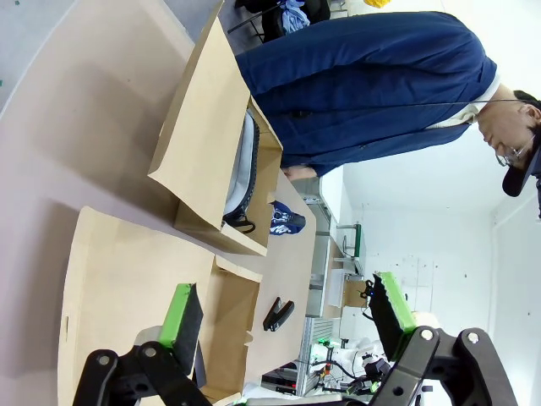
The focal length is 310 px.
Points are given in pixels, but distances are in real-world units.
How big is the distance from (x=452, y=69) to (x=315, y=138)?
35.8 centimetres

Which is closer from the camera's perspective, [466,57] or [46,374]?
[46,374]

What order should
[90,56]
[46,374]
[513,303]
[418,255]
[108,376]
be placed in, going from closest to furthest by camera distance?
[108,376] < [46,374] < [90,56] < [513,303] < [418,255]

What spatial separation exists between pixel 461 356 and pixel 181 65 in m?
0.505

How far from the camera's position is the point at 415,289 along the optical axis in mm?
2873

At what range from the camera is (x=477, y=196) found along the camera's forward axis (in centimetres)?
275.6

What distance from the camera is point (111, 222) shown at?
267mm

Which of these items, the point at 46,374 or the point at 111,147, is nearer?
the point at 46,374

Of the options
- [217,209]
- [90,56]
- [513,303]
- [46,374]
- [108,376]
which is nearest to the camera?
[108,376]

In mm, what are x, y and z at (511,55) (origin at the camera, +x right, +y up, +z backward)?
(1951, 1230, -1696)

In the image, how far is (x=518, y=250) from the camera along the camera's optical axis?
2298 millimetres

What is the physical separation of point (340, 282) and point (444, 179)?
1520mm

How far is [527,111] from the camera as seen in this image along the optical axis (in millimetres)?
514

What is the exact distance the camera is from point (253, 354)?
29.06 inches

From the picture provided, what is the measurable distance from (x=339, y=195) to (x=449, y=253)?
5.868 ft

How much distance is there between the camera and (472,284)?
2.641 meters

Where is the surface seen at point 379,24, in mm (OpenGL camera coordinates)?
(209, 350, -488)

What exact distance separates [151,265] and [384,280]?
25.2cm

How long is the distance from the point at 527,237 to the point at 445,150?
122.1cm

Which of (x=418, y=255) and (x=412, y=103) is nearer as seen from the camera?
(x=412, y=103)

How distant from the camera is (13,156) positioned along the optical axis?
215mm

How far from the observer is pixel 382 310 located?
0.123m

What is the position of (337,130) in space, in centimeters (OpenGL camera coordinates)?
(15.5, 17.8, -68.4)
